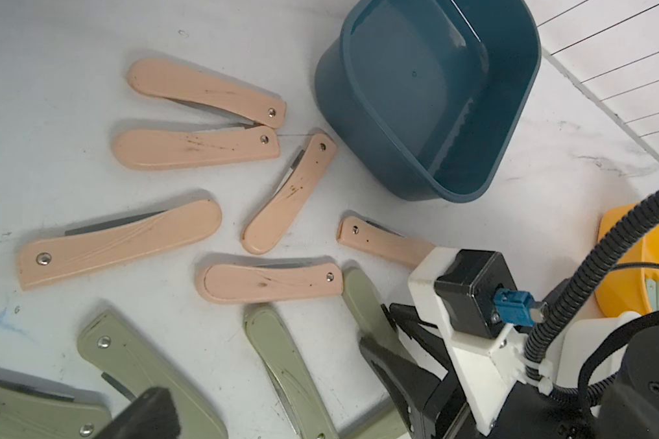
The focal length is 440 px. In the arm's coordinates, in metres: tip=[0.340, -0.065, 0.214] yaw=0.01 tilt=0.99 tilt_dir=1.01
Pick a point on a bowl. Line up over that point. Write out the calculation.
Bowl: at (426, 71)
Where the gripper would land: (152, 350)
Gap right in the image ≈ 0.210 m
Gap up in the image ≈ 0.225 m
Image right, in the arm's axes = (cos(yaw), sin(yaw)) = (cos(0.01), sin(0.01)) = (1.000, 0.010)
Image up, in the arm's axes = (-sin(yaw), cos(yaw)) = (-0.010, 1.000)
Move = gap right × image right + gap up × image up = 0.210 × (1.000, 0.010) + 0.225 × (-0.010, 1.000) = (0.208, 0.227) m
Target = tip + move = (0.340, -0.065) + (0.208, 0.227) = (0.548, 0.162) m
Length of the move = √(0.208² + 0.227²) = 0.308 m
Lined up before moving (within 0.02 m)? 0.308 ≥ 0.02, so no
